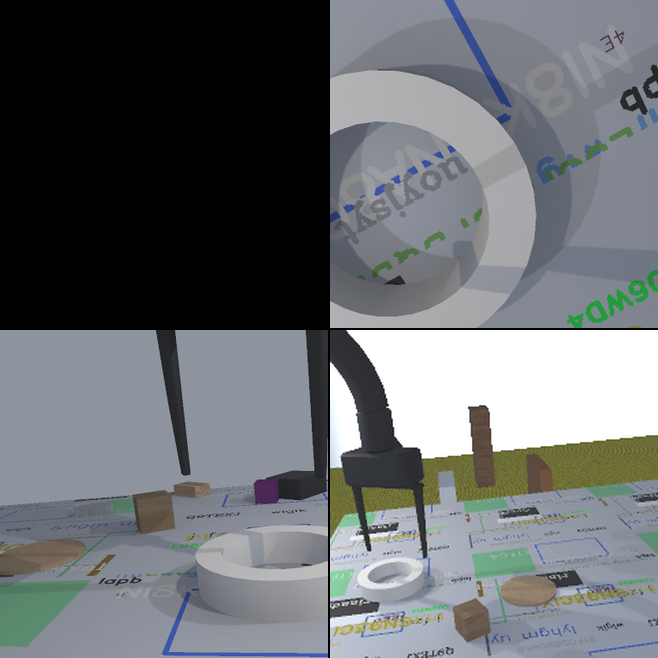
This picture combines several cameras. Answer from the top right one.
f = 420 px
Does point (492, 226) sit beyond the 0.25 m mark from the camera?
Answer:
No
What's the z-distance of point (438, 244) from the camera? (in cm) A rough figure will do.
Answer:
Depth: 18 cm.
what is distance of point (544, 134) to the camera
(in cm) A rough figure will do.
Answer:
Roughly 18 cm from the viewpoint.
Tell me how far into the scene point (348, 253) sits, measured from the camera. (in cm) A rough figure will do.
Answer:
Point (348, 253) sits about 18 cm away.
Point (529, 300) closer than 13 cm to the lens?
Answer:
No
